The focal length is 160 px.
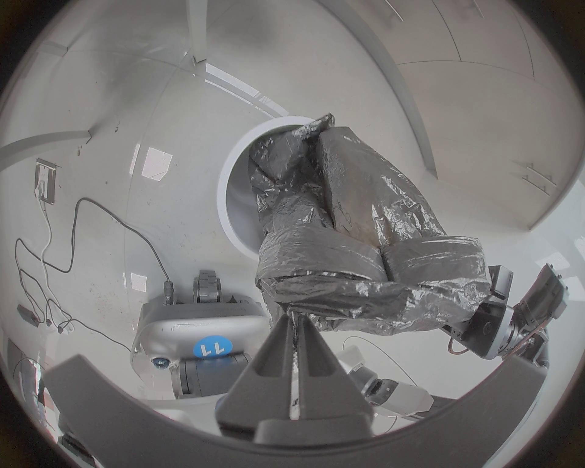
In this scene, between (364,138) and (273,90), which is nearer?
(273,90)

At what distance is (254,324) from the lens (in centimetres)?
37.9

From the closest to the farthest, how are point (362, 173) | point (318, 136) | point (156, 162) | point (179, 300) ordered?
1. point (362, 173)
2. point (318, 136)
3. point (156, 162)
4. point (179, 300)

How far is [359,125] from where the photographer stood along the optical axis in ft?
1.574

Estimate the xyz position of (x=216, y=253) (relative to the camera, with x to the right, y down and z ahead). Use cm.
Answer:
(-24.5, 6.6, 48.0)

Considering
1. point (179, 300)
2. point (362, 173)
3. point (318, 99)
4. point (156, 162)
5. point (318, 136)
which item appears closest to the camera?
point (362, 173)

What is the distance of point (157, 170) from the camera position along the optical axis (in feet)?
0.972

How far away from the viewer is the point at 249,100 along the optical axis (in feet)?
1.029

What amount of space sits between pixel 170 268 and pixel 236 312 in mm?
269

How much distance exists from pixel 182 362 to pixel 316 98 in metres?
0.782

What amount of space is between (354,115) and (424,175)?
79.0cm

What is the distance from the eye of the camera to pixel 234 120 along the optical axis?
326mm

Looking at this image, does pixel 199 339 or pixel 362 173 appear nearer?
pixel 362 173

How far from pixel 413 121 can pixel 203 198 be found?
0.957 m

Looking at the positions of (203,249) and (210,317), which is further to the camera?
(203,249)

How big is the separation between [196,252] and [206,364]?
31.7 cm

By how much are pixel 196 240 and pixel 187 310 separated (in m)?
0.204

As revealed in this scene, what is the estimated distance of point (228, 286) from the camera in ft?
1.835

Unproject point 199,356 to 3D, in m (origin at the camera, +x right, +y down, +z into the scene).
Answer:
(-0.228, 0.302, 0.293)

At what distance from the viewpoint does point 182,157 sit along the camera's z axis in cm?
31.3

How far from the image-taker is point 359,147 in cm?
14.4

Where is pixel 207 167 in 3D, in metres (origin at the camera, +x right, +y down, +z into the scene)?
(-0.213, -0.168, 0.354)

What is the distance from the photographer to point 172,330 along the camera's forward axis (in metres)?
0.261
